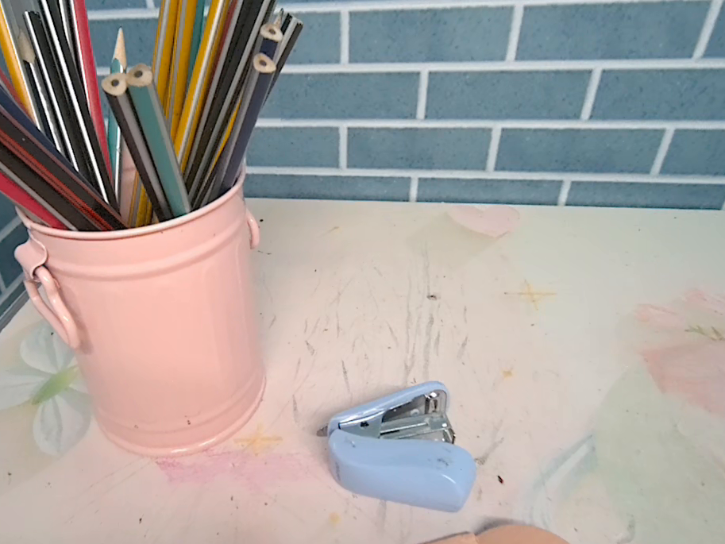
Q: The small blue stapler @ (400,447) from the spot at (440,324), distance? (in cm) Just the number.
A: 11.8
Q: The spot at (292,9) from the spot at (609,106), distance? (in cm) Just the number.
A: 25.6
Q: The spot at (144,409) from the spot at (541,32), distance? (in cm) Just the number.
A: 37.6
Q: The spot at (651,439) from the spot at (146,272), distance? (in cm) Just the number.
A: 24.2
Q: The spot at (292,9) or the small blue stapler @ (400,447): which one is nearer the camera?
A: small blue stapler @ (400,447)
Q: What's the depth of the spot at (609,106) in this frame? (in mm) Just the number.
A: 458
